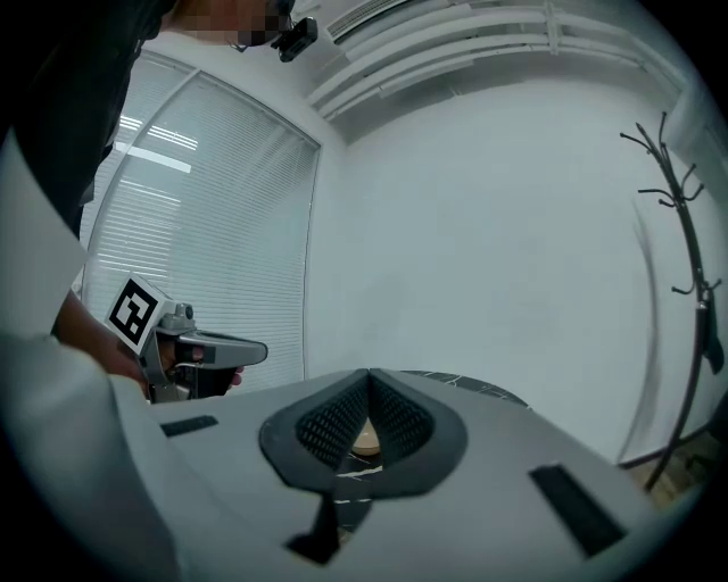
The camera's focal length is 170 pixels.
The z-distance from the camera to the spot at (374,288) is 42.9in.
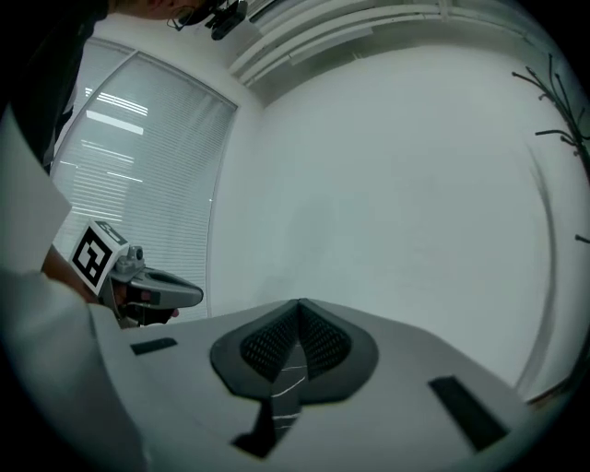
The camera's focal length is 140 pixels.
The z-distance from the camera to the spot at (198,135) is 31.8in.
